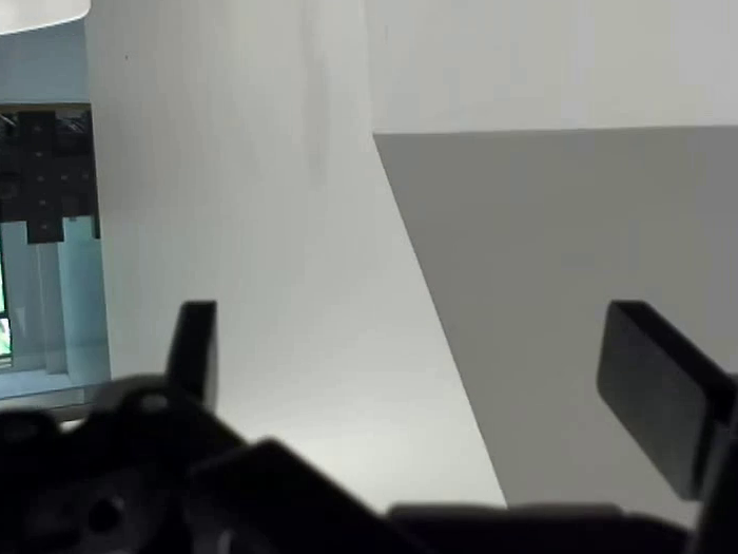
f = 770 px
What's the depth to the spot at pixel column 556, row 63, in millimetres? Answer in JSON. Answer: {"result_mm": 670}
What's the depth to the spot at pixel column 682, row 106, in millimetres? Answer in JSON. Answer: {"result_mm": 750}
What's the depth to the spot at pixel column 687, row 421, in millimetres? Answer in JSON. Answer: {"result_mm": 139}
